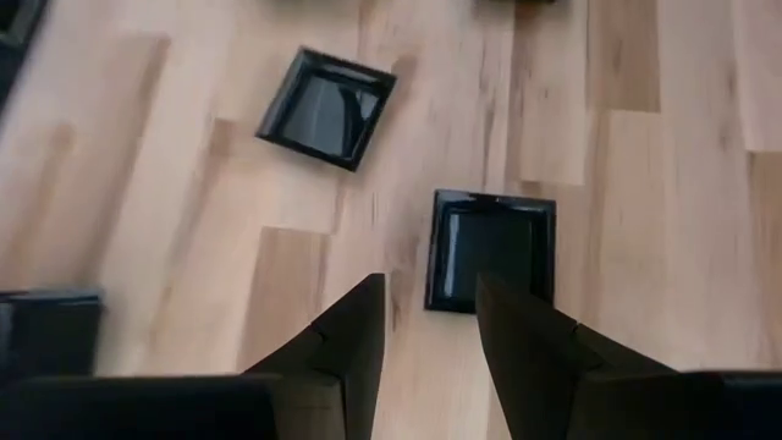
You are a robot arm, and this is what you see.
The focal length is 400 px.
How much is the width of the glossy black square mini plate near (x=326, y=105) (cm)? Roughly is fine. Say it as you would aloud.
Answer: six centimetres
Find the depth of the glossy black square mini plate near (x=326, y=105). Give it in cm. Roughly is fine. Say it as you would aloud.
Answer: twenty-three centimetres
